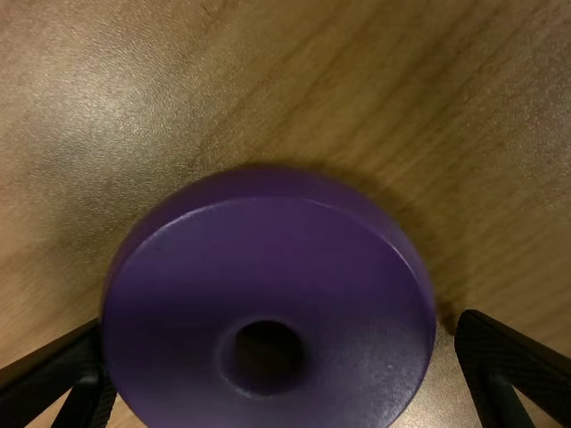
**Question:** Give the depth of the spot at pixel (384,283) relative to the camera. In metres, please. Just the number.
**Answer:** 0.071

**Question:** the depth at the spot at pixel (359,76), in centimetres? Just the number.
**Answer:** 7.5

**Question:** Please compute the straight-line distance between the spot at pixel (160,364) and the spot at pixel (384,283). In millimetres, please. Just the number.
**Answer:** 51

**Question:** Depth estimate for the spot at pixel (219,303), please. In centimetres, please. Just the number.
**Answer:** 7.1

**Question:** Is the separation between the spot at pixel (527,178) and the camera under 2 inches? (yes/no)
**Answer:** no

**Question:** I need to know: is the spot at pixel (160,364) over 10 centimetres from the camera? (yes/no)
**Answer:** no

